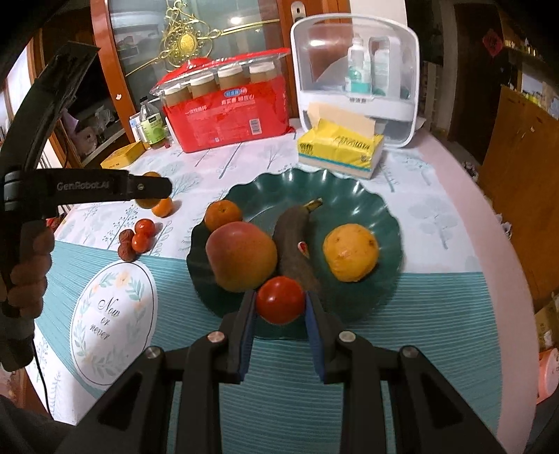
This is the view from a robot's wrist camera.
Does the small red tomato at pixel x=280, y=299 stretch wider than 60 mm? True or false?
False.
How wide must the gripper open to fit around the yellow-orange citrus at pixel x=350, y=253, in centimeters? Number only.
5
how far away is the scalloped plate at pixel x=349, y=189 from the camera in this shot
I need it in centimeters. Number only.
27
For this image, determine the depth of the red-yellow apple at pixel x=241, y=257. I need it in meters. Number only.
0.17
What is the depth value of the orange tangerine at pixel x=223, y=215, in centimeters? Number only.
24
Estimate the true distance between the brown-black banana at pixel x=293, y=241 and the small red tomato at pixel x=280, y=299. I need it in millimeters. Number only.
101
